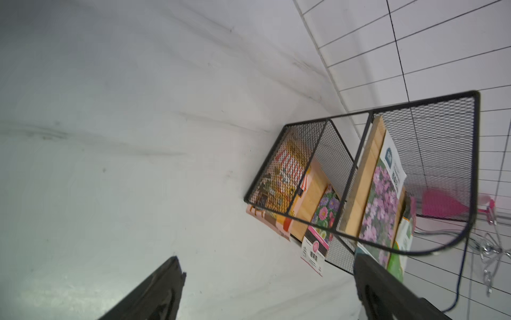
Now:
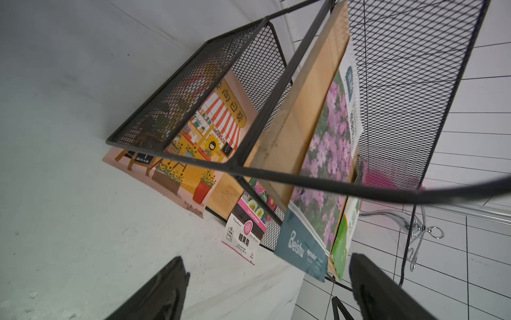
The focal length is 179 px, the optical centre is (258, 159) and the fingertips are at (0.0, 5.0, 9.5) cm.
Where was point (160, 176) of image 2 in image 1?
[267, 216]
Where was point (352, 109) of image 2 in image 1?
[393, 170]
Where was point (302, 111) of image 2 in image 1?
[359, 194]
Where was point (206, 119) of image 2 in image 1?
[288, 176]
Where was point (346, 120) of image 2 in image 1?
[389, 180]
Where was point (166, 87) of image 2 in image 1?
[268, 162]
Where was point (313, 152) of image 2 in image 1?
[367, 213]
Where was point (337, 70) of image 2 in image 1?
[378, 158]
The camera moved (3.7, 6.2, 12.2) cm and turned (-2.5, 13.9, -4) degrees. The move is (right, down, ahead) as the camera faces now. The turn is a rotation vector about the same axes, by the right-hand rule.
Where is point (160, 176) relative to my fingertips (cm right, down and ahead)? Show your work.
In image 1: (267, 216)
Lens distortion: small
Without the rotation = (267, 216) rotated by (2.5, -13.9, 4) degrees = (220, 207)
Shift in x = 220 - 160 = 60 px
Pixels from centre = 220 - 258 = -38 px
Depth = (focal length · move right - pixels from centre · move ahead) / shift = (179 · 3.7 - (-38) · 12.2) / 60 = (662.3 - (-463.6)) / 60 = 1125.9 / 60 = 18.8 cm
Right of the camera = (x - centre x) · depth / focal length = (160 - 258) · 18.8 / 179 = -10.3 cm
Down from the camera = (y - centre y) · depth / focal length = (176 - 159) · 18.8 / 179 = 1.8 cm
From the fingertips = (right, down, depth) - fingertips = (-10.3, 1.8, 18.8) - (0.0, 5.0, 9.5) = (-10.3, -3.2, 9.3) cm
Between the fingers? no
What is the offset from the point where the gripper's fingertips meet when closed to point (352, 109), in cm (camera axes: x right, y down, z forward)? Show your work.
In image 1: (393, 170)
Lens distortion: small, but non-square pixels can throw off triangulation
Depth by eye ≈ 19.9 cm
Right of the camera ≈ 10.4 cm
Down from the camera ≈ -5.1 cm
From the fingertips = (right, down, depth) - fingertips = (10.4, -5.1, 19.9) - (0.0, 5.0, 9.5) = (10.4, -10.1, 10.4) cm
Between the fingers? no
